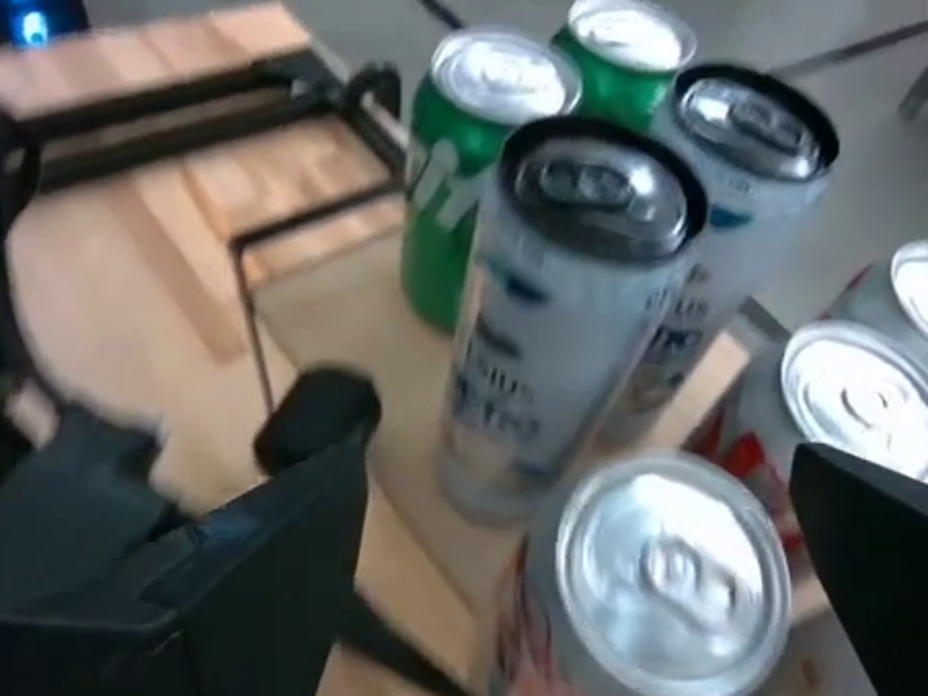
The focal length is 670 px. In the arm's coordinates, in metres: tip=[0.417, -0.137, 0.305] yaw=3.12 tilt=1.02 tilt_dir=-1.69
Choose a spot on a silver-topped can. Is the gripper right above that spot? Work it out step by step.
Silver-topped can: pixel (672, 565)
Going straight down, the gripper lands at: (552, 569)
Offset right in the image ≈ 0.028 m
Offset up in the image ≈ 0.003 m
Image right, in the arm's axes = (cos(yaw), sin(yaw)) = (cos(3.12), sin(3.12)) = (-1.000, 0.022)
Image up, in the arm's axes = (-sin(yaw), cos(yaw)) = (-0.022, -1.000)
Move = offset right × image right + offset up × image up = 0.028 × (-1.000, 0.022) + 0.003 × (-0.022, -1.000) = (-0.028, -0.002) m
Target = tip + move = (0.417, -0.137) + (-0.028, -0.002) = (0.389, -0.139) m
Length of the move = √((-0.028)² + (-0.002)²) = 0.028 m
Lined up (within 0.02 m)? 0.028 ≥ 0.02, so no
